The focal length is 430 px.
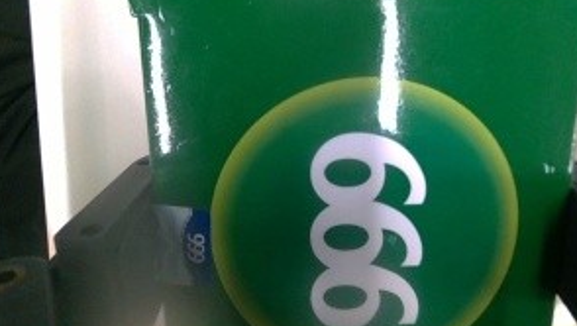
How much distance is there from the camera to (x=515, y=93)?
0.223 feet

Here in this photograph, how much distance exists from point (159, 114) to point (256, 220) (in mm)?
25

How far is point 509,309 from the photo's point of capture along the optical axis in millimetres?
78

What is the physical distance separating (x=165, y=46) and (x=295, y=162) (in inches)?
1.13

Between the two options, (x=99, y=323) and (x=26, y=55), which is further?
(x=26, y=55)

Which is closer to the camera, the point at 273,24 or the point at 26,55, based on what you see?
the point at 273,24

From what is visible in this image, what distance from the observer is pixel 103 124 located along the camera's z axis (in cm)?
26.4

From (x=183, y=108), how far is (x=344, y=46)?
29 mm

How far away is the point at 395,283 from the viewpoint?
0.076 metres

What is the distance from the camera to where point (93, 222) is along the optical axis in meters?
0.071

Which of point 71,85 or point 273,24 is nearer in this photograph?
point 273,24

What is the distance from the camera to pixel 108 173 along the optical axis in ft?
0.888

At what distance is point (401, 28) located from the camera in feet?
0.217

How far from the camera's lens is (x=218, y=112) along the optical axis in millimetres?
73

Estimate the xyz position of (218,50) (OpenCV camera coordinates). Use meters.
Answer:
(-0.011, -0.019, 0.070)

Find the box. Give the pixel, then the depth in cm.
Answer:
[369,183], 7.2 cm

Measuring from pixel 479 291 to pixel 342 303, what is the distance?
0.025m

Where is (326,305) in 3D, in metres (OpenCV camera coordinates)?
(0.007, 0.026, 0.078)
